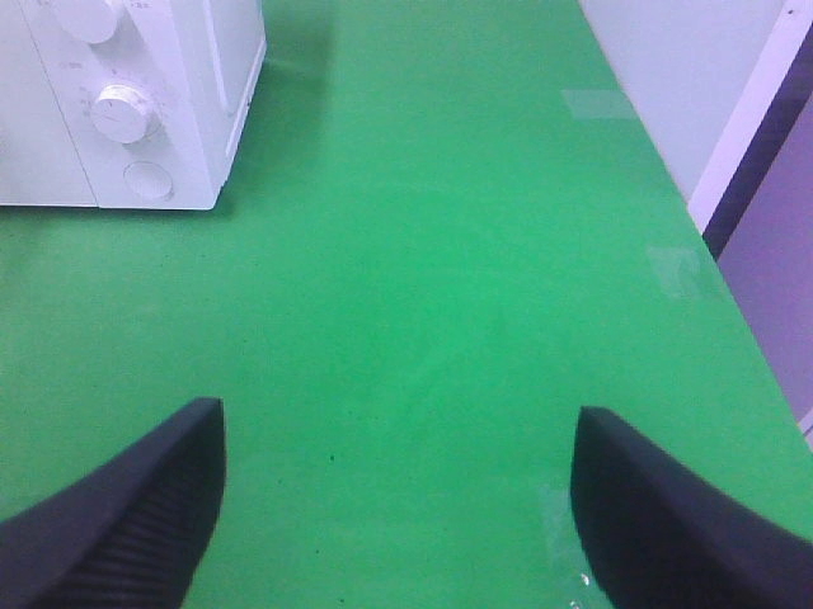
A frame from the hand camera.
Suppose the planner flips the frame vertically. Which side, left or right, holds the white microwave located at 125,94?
left
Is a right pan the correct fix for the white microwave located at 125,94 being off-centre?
no
